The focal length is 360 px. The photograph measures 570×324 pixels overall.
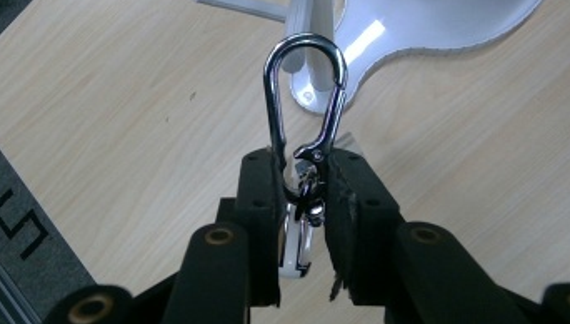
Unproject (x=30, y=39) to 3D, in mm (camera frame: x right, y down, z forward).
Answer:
(-270, -130, 368)

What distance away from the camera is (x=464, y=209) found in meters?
0.300

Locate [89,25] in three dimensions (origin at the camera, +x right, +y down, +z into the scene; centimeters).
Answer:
(-20.1, -13.9, 35.8)

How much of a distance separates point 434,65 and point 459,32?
0.031m

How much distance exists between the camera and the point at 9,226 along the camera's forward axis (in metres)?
1.119

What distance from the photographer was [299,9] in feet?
0.405

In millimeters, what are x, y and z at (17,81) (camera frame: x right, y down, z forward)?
(-283, -86, 368)

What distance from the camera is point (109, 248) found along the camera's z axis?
1.126 ft

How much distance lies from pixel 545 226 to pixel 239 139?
260mm

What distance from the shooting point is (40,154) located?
0.359 m

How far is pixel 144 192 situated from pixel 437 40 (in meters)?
0.291

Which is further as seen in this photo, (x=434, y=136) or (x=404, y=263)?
(x=434, y=136)

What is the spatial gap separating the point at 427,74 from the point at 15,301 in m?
1.349

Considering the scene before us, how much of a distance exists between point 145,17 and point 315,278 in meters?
0.295

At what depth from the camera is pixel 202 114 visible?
33.5 cm

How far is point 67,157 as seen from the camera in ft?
1.162

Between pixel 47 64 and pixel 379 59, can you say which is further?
pixel 47 64

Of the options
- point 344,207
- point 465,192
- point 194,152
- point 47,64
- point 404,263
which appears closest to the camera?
point 404,263

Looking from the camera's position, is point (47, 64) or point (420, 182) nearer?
point (420, 182)

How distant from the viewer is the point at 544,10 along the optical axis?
29.8cm

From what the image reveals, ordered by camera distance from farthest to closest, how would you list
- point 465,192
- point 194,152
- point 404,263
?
point 194,152, point 465,192, point 404,263

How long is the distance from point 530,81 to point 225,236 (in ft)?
1.044

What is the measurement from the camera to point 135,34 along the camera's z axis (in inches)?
13.78
